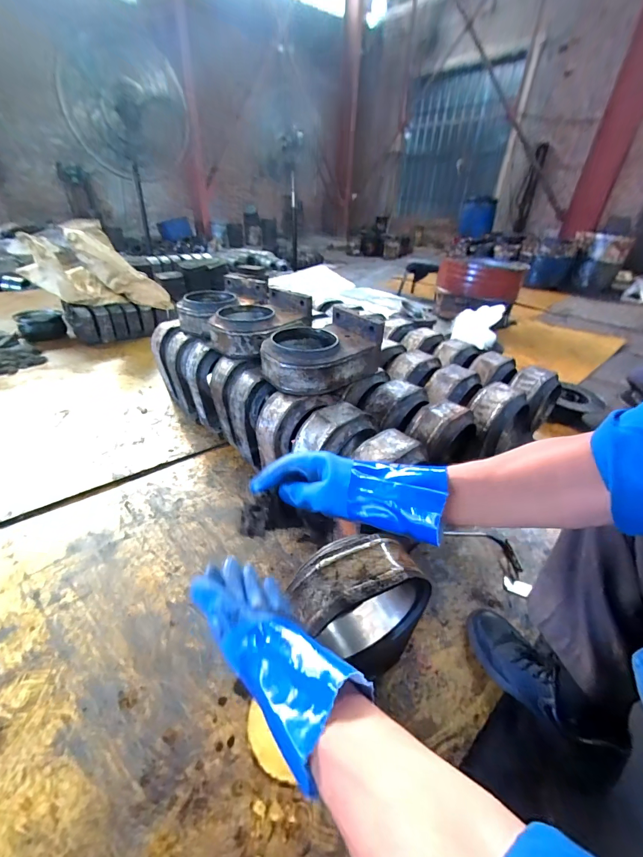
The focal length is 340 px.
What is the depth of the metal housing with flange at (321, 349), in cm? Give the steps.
Edges: (262, 373), (384, 324)
Real span ≈ 36.8 cm
Apparent span = √((384 - 262)² + (373 - 324)²) = 131 px
Depth = focal length × real span / apparent span = 340 × 36.8 / 131 = 95.5 cm
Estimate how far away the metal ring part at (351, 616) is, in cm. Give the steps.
Edges: (300, 569), (405, 649)
Real span ≈ 20.8 cm
Apparent span = √((405 - 300)² + (649 - 569)²) = 132 px
Depth = focal length × real span / apparent span = 340 × 20.8 / 132 = 53.6 cm
